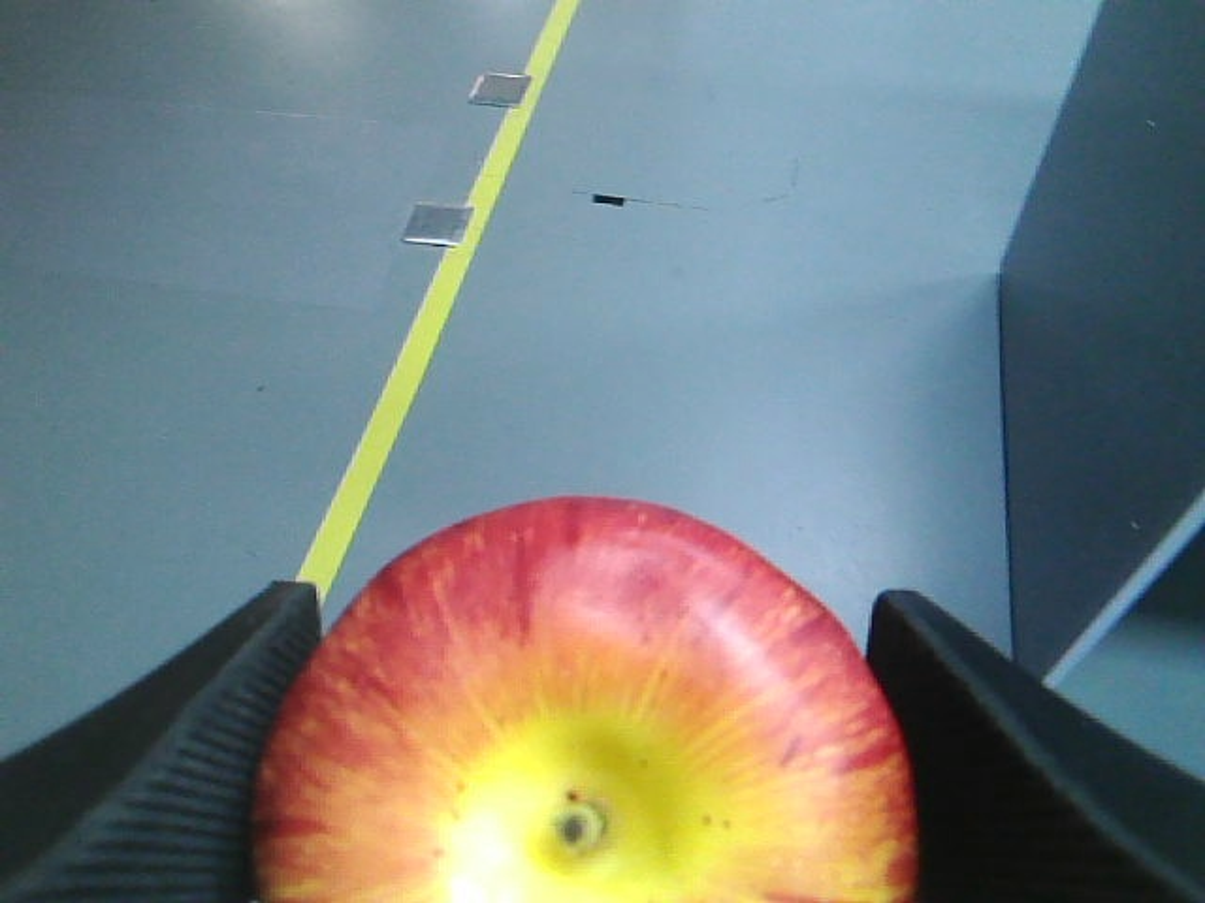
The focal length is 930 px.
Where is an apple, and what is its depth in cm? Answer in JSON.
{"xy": [578, 700], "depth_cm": 9.7}
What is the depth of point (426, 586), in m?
0.107
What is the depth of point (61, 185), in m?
1.938
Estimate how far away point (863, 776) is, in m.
0.097
